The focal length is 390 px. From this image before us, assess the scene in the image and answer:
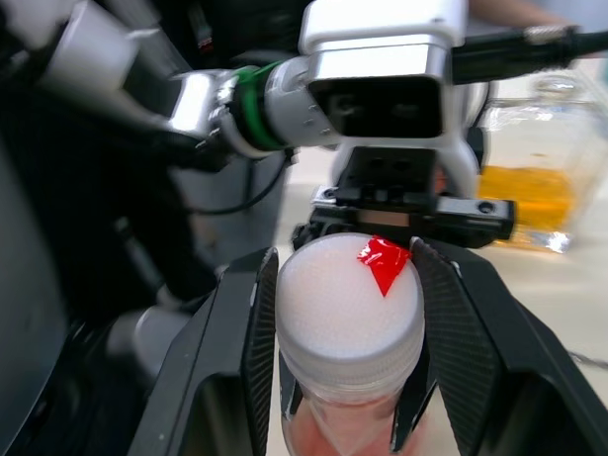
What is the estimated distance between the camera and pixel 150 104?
0.277 metres

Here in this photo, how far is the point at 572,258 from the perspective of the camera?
31.1 cm

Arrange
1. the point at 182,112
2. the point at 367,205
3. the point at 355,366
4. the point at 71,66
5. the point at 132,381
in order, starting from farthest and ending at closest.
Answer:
the point at 132,381 → the point at 182,112 → the point at 71,66 → the point at 367,205 → the point at 355,366

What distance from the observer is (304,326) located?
0.298ft

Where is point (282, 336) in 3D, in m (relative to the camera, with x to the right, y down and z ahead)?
(-0.005, 0.026, 0.093)

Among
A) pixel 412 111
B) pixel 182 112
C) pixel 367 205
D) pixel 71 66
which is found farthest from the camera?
pixel 182 112

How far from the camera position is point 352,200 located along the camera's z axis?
151 millimetres

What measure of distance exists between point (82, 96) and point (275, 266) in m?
0.225

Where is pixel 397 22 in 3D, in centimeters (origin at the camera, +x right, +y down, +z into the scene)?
(2.4, -5.3, 9.9)

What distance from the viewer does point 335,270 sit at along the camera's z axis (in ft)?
0.317

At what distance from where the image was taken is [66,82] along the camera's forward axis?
0.785 ft

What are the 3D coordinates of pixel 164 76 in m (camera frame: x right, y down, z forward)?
(-0.102, -0.111, 0.284)

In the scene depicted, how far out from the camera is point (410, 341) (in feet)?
0.296

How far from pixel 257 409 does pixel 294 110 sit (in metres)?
0.201

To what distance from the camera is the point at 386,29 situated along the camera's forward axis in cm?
10.0

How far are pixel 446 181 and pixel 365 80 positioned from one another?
7.1cm

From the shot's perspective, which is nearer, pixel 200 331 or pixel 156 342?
pixel 200 331

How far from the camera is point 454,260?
7.8 centimetres

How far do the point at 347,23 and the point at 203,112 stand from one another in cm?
19.6

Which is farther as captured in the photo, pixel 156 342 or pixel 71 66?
pixel 156 342

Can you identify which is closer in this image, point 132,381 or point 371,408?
point 371,408

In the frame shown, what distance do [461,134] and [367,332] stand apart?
0.103m
